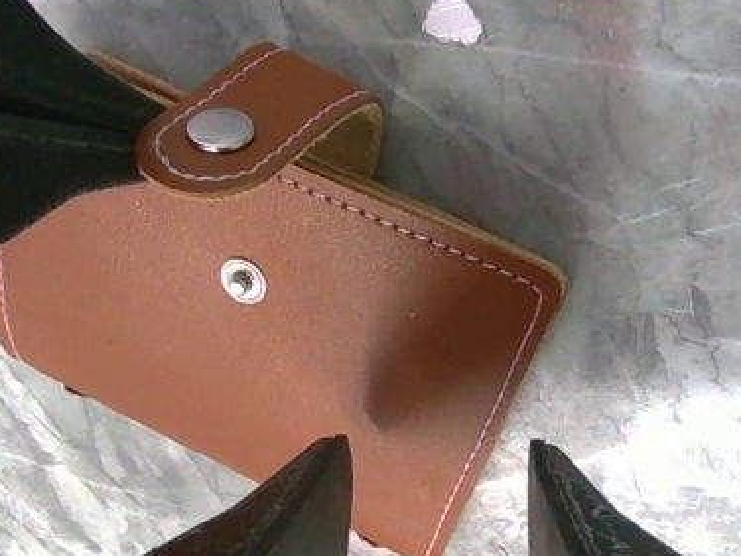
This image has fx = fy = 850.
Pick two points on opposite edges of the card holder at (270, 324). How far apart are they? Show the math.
Real size ≈ 7.4 cm
Edges: (193, 448), (372, 95)
Size in the image = √((372 - 193)² + (448 - 95)²) = 396 px
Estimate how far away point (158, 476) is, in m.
0.209
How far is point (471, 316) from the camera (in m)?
0.140
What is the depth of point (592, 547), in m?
0.095
